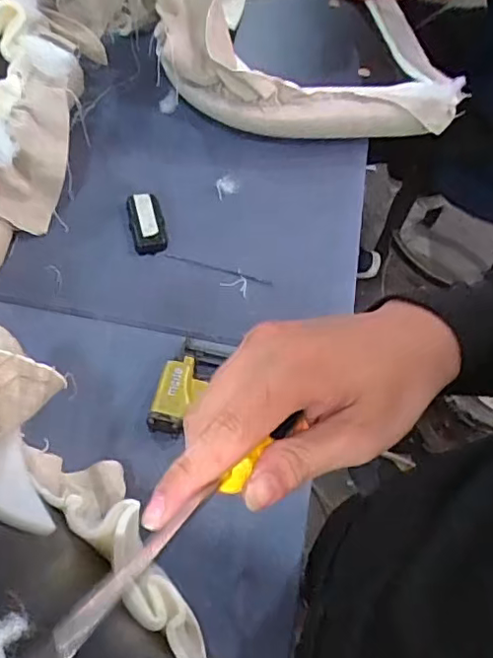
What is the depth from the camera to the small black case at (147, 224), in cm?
90.1
